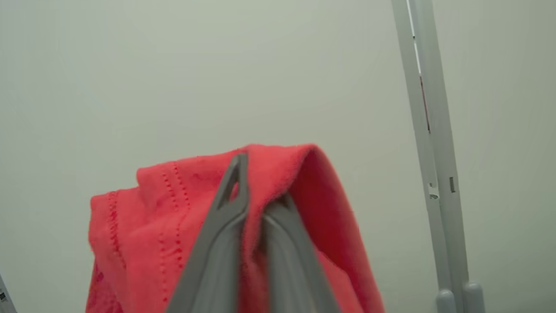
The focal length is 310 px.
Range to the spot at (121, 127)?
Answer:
0.585 meters
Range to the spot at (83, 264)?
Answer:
0.630 meters
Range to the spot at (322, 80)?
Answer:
0.617 meters
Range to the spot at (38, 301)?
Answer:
0.634 meters
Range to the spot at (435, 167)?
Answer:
0.680 meters
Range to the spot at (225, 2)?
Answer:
0.566 meters
